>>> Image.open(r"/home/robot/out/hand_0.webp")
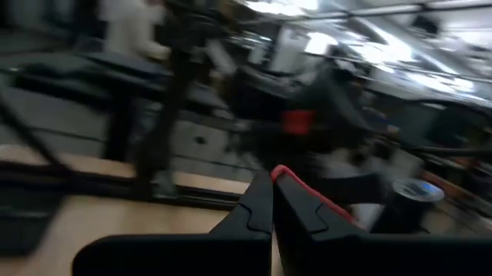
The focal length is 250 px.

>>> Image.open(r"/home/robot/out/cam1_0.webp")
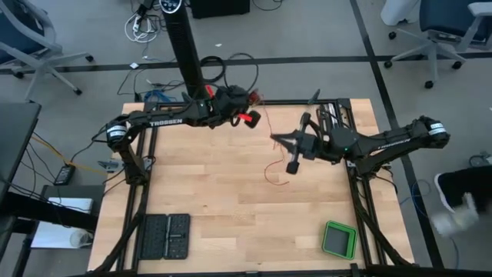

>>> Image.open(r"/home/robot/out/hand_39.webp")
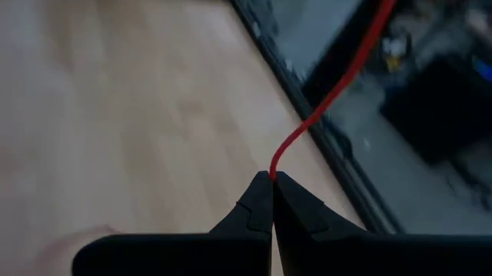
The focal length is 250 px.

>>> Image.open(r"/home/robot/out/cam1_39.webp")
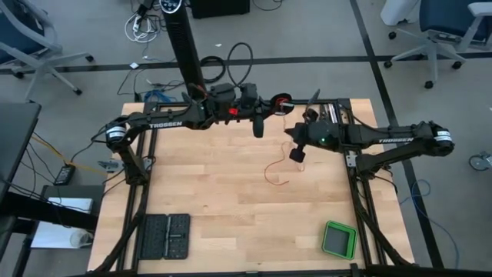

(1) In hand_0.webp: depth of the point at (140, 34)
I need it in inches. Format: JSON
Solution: {"estimate_in": 79.9}
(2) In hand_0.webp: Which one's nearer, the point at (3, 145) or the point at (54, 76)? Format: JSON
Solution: {"estimate": "point at (3, 145)"}
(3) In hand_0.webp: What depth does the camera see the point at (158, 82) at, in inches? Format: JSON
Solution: {"estimate_in": 38.4}
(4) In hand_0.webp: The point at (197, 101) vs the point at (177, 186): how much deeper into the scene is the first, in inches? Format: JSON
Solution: {"estimate_in": 11.7}
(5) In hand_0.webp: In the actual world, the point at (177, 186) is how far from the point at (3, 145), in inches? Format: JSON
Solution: {"estimate_in": 17.5}
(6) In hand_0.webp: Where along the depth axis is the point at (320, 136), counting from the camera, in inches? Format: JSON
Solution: {"estimate_in": 9.0}
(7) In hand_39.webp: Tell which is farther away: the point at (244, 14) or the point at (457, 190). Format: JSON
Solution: {"estimate": "point at (457, 190)"}
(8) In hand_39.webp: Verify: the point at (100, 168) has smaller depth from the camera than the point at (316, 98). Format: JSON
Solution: {"estimate": true}
